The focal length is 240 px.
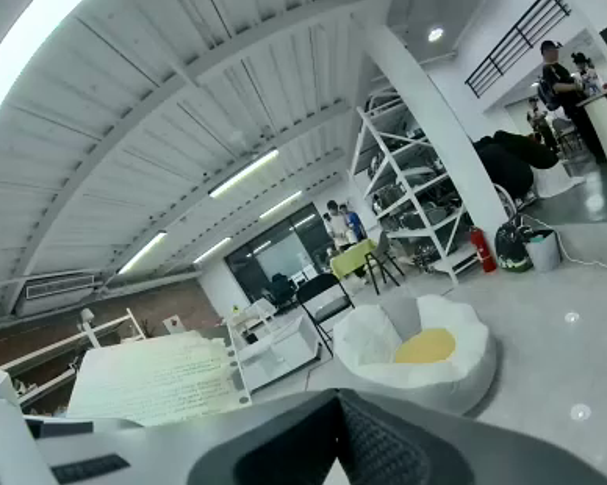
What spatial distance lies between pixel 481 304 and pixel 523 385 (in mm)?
956

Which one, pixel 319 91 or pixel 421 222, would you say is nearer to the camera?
pixel 421 222

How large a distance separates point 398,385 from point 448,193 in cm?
299.7

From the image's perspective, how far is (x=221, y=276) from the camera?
21.145ft

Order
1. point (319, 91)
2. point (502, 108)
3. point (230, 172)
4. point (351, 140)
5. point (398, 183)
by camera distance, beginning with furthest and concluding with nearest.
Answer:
1. point (502, 108)
2. point (351, 140)
3. point (230, 172)
4. point (319, 91)
5. point (398, 183)

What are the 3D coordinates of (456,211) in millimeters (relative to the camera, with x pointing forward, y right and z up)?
(2307, 1671, 379)

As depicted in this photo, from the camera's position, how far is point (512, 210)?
193.7 centimetres

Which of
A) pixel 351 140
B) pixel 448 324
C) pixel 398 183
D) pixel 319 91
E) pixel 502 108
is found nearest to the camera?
pixel 448 324

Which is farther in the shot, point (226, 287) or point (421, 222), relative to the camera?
point (226, 287)

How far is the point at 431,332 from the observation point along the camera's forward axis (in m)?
1.219

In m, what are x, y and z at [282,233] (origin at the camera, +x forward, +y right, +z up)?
(6.342, -0.562, 0.232)

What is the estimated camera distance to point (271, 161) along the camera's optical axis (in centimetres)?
471.9

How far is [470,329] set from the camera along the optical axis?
1021 mm

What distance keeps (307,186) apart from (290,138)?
2418 mm

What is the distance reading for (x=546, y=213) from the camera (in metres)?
1.617

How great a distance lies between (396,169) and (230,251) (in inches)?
206.48

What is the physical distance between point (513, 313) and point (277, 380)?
2.463 metres

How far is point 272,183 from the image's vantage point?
228.08 inches

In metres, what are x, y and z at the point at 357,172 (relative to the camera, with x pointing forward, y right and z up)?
(4.258, 0.970, 1.301)

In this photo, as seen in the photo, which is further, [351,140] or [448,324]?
[351,140]

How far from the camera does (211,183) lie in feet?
13.041

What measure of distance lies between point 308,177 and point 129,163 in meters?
4.208

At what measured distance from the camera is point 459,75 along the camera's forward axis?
21.558 ft
